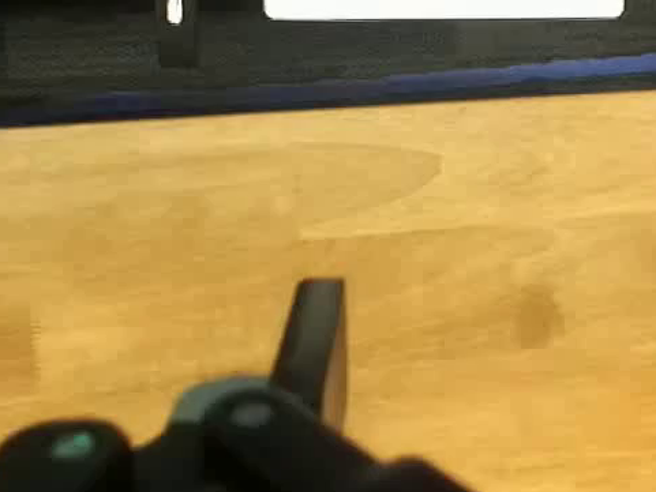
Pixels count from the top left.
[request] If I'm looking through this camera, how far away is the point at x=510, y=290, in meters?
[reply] Looks like 0.582 m.
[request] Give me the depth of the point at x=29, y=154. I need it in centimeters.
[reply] About 54.1 cm.
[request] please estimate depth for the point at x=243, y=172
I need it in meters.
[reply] Close to 0.555 m.
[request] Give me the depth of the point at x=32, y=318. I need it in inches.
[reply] I'd estimate 21.8 in.
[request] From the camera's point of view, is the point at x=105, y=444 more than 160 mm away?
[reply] no
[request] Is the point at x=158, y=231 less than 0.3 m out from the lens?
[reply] no
